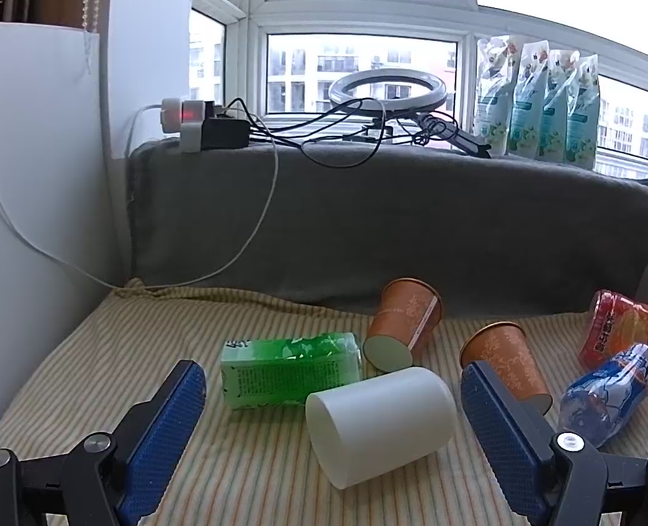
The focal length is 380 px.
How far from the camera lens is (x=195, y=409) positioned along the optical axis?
105mm

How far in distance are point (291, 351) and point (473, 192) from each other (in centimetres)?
31.4

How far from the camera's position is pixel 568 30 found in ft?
3.08

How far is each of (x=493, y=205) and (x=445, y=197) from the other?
0.220 ft

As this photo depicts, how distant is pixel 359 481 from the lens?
22.7cm

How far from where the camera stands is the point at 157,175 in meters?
0.49

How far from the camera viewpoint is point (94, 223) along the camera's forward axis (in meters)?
0.49

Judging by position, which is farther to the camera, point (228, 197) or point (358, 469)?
point (228, 197)

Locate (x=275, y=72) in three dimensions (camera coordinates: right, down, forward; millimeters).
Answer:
(-163, -634, 1156)

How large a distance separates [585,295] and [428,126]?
1.187 feet

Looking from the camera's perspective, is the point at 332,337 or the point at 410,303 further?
the point at 410,303

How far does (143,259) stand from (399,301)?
1.250ft

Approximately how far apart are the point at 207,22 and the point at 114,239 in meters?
0.75

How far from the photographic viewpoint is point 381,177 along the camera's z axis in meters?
0.46

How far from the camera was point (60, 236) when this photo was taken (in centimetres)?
42.0

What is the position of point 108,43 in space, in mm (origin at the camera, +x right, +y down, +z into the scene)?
(-324, -327, 436)

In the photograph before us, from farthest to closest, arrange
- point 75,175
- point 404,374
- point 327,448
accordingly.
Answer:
point 75,175 → point 404,374 → point 327,448

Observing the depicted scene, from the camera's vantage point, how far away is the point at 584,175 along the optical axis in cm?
44.0

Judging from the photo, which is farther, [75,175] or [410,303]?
[75,175]

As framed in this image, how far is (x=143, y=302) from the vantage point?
475mm

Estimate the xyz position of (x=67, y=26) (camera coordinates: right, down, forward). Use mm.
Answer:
(-346, -315, 353)

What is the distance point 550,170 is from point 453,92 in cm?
80.5

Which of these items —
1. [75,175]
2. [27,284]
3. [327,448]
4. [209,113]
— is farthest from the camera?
[209,113]
